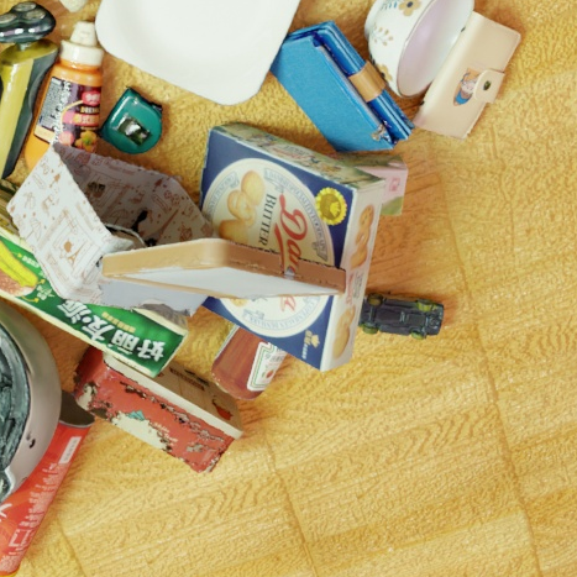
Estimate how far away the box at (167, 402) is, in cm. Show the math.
Opposite edges: (81, 359), (235, 440)
Actual size ≈ 17.9 cm
Size in pixels = √((235 − 81)² + (440 − 359)²) = 174 px
Focal length ≈ 1130 px
Distance from the camera = focal length × actual size / size in pixels = 1130 × 17.9 / 174 = 116.2 cm
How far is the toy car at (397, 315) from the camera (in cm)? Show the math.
Opposite edges: (361, 311), (442, 321)
Actual size ≈ 8.4 cm
Size in pixels = √((442 − 361)² + (321 − 311)²) = 82 px
Distance from the camera = focal length × actual size / size in pixels = 1130 × 8.4 / 82 = 115.8 cm
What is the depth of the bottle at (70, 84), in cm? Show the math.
Opposite edges: (81, 21), (33, 166)
Actual size ≈ 14.1 cm
Size in pixels = √((81 − 33)² + (166 − 21)²) = 153 px
Distance from the camera = focal length × actual size / size in pixels = 1130 × 14.1 / 153 = 104.1 cm
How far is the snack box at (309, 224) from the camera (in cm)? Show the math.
Opposite edges: (292, 142), (292, 355)
Actual size ≈ 19.8 cm
Size in pixels = 355 − 142 = 213 px
Distance from the camera = focal length × actual size / size in pixels = 1130 × 19.8 / 213 = 105.0 cm
